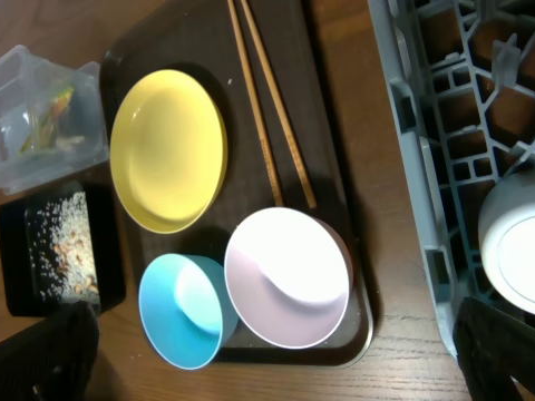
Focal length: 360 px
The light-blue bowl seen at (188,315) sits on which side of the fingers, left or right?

Left

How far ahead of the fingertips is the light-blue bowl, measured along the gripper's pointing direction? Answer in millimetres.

256 millimetres

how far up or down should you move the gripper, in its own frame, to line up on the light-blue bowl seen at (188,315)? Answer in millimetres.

Down: 230 millimetres

